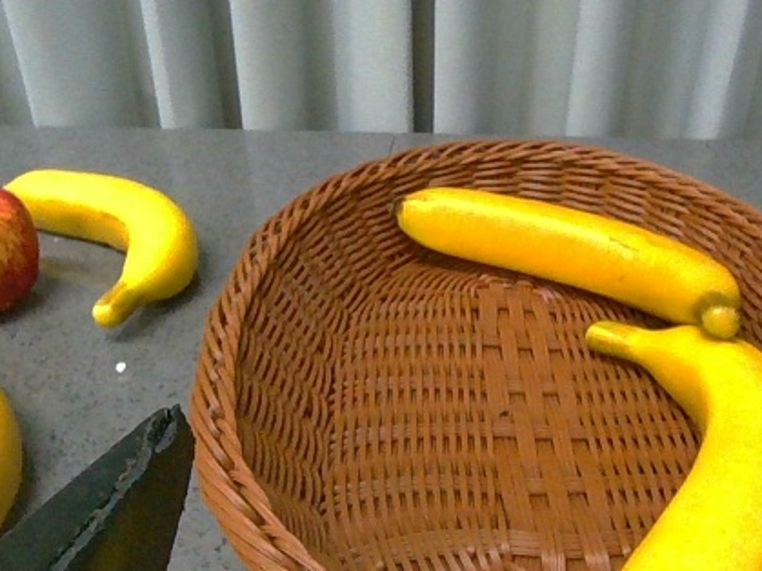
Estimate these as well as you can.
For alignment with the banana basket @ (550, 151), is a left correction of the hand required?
no
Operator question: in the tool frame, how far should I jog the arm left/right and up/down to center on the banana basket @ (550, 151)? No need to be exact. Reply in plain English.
Go 0.08 m to the right and 0.09 m down.
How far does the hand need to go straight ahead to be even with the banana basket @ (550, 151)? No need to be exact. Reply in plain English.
0.32 m more.
